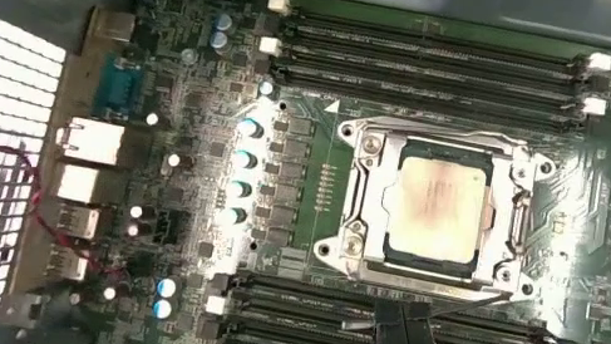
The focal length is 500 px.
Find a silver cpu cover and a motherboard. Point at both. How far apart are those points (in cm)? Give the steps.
Silver cpu cover: pixel (438, 198), depth ≈ 22.3 cm
Motherboard: pixel (326, 157), depth ≈ 23.3 cm
Difference in the image plane ≈ 5.4 cm
Depth difference = 23.3 - 22.3 = 1.0 cm
Total distance = sqrt(difference in the image plane^2 + depth difference^2) = sqrt(5.4^2 + 1.0^2) = 5.5 cm
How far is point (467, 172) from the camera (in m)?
0.224
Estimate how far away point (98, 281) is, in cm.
22.0
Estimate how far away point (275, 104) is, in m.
0.236
